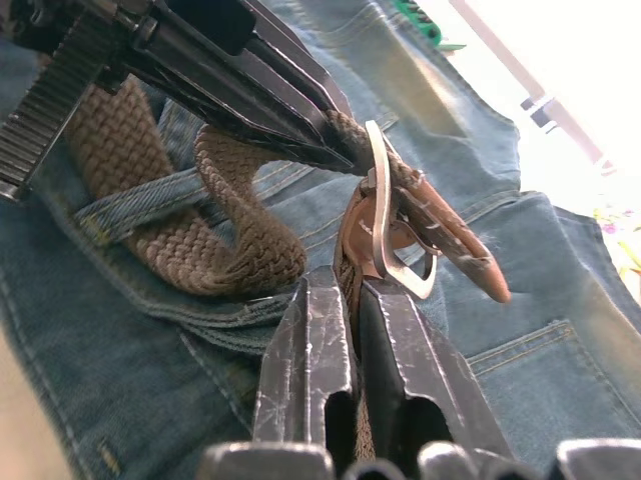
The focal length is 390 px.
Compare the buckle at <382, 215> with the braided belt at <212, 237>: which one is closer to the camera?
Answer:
the buckle
